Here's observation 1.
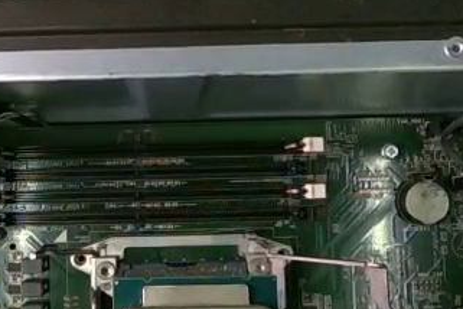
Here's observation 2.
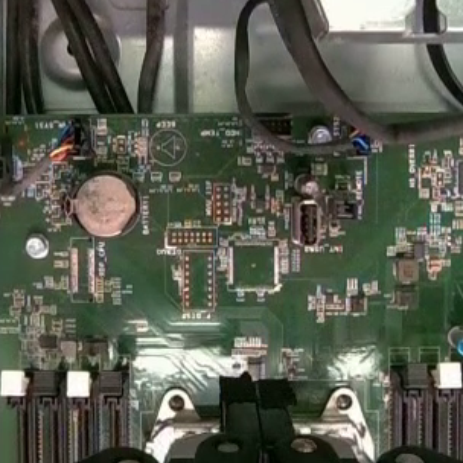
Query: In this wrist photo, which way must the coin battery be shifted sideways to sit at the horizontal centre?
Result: Right
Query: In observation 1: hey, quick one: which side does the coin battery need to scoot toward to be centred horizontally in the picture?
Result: Left
